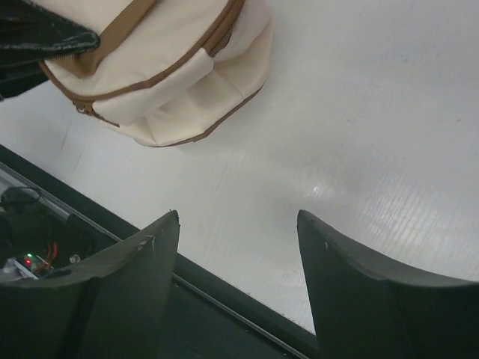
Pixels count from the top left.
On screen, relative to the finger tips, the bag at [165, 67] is higher.
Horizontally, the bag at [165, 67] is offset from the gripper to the left.
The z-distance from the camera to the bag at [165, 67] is 18.6 cm.
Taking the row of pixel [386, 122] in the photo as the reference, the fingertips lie below it.
